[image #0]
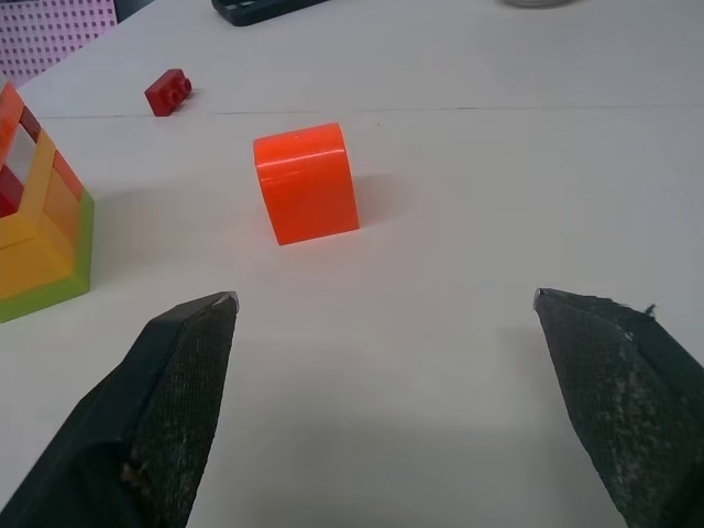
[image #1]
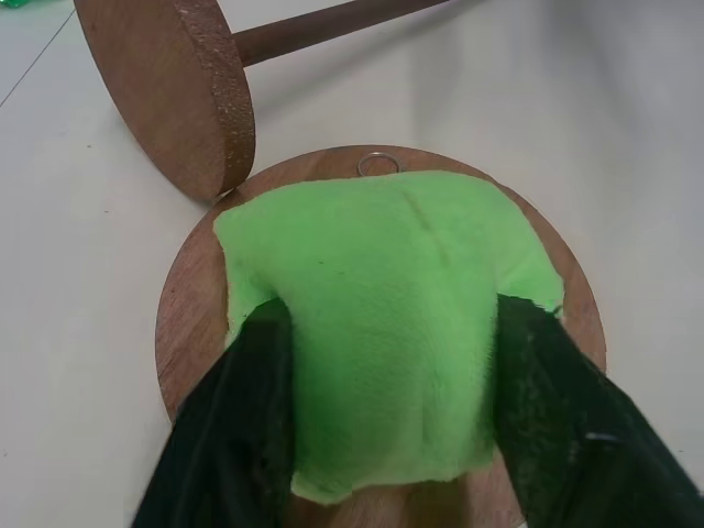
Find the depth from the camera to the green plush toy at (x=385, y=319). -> 3.0 in.
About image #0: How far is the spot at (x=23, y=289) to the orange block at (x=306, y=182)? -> 4.4 in.
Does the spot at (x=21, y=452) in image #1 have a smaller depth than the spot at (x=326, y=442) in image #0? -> No.
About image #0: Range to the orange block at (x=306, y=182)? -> 6.1 in.
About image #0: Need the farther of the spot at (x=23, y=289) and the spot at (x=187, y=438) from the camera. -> The spot at (x=23, y=289).
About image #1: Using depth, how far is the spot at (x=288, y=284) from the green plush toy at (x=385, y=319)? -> 0.9 in.
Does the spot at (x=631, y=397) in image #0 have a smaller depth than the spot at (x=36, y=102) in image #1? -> Yes.
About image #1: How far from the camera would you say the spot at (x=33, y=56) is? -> 8.6 in.
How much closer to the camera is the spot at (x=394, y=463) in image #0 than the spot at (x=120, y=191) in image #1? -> 2.8 in.
